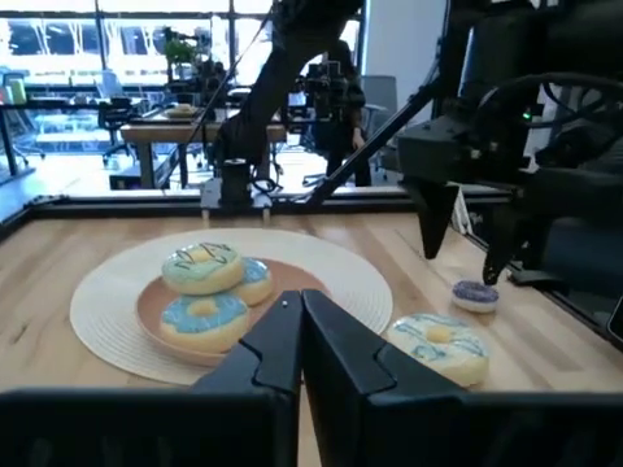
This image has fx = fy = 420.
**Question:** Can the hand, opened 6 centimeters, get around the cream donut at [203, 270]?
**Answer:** no

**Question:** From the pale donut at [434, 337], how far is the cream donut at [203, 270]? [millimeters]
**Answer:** 218 millimeters

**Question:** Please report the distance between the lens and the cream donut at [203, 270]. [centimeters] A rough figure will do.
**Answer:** 40 centimeters

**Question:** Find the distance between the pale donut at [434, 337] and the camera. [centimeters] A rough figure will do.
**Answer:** 37 centimeters

